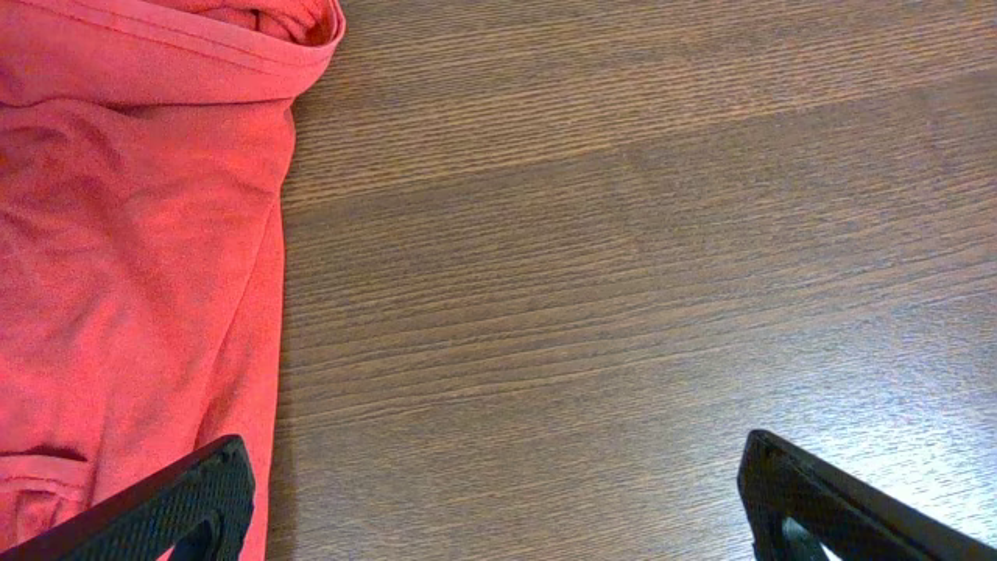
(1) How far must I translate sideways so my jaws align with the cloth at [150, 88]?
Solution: It's 15 cm left.
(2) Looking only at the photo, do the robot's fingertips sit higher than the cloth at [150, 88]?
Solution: No.
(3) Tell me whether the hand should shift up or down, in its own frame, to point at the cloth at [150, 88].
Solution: The gripper should go up.
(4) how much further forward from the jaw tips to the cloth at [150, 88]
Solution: Around 15 cm to go.
